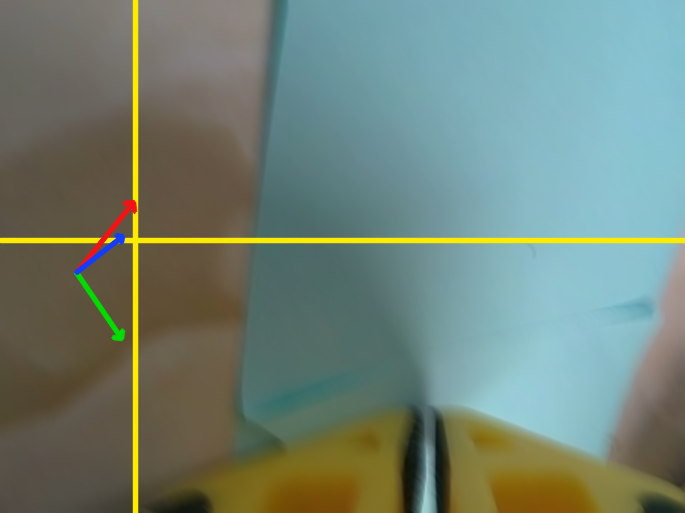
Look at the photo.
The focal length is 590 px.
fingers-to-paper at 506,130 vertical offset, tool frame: 46 millimeters up
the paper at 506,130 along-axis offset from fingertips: 15 millimeters
